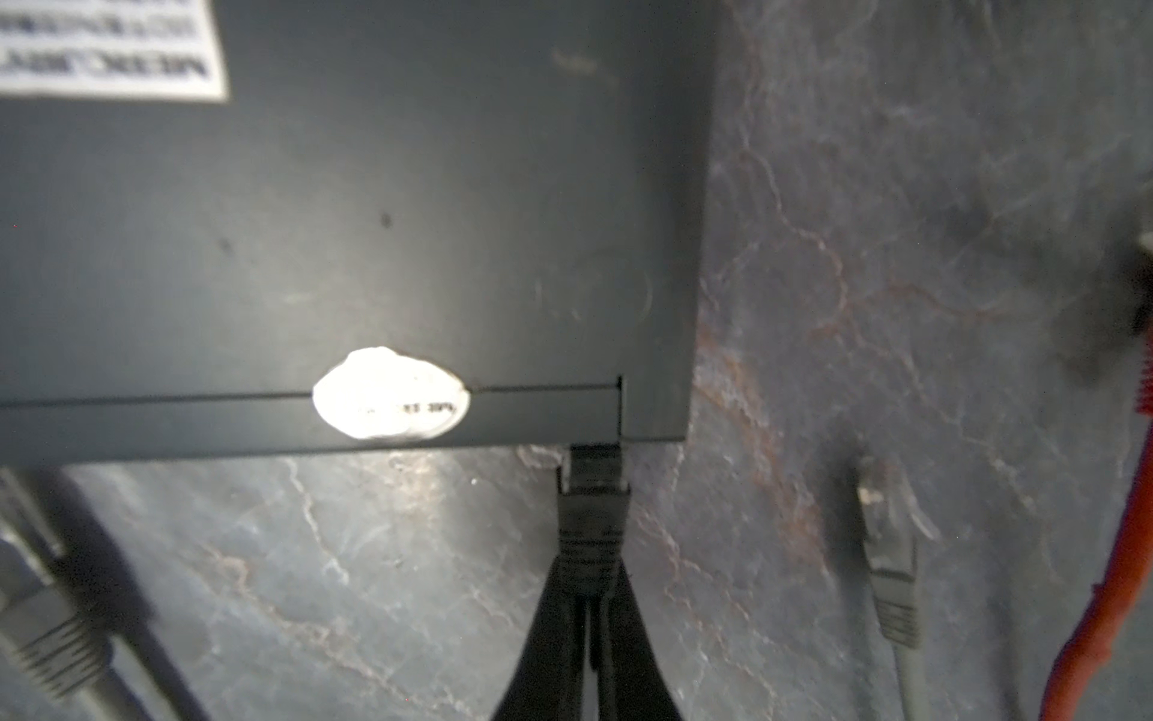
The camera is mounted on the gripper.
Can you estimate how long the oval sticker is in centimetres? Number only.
2.1
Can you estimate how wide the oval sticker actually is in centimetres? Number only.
1.2
